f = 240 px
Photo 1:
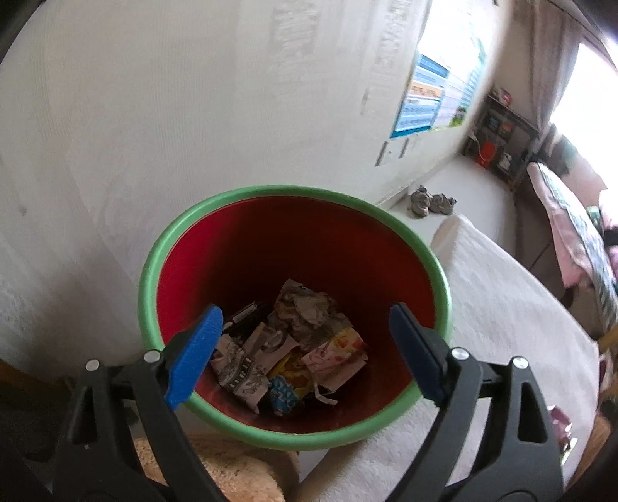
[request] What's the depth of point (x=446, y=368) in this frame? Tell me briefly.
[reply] That's 62 mm.
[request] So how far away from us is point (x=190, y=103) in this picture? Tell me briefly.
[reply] Somewhere near 209 mm.
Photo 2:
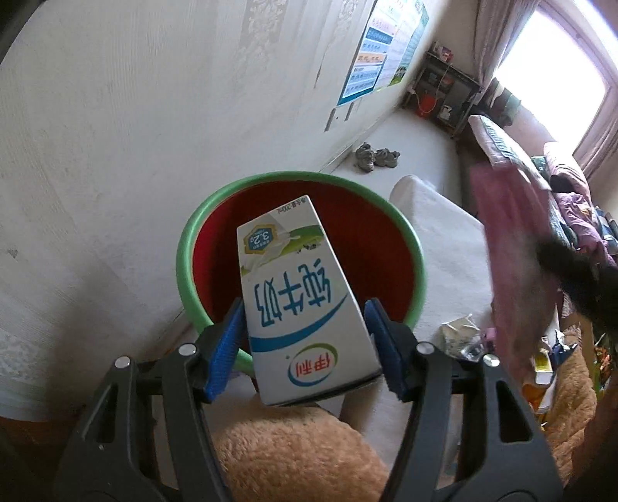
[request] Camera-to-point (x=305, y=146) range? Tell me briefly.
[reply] That's 634 mm.
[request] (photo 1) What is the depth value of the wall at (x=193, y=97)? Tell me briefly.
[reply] It's about 207 mm away.
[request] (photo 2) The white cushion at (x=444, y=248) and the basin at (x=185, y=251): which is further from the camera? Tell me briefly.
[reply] Farther: the white cushion
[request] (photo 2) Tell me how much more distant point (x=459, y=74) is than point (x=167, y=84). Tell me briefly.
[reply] 1455 mm behind.
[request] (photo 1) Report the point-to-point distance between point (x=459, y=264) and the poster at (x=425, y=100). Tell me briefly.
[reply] Around 663 mm.
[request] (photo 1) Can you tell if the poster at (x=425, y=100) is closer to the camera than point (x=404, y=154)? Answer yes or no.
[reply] yes
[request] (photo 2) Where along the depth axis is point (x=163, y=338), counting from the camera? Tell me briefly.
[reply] Depth: 464 mm.
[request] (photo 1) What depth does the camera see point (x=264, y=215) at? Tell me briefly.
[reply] Looks like 257 mm.
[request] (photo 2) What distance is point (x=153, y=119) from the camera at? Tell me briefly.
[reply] 189 mm, roughly.
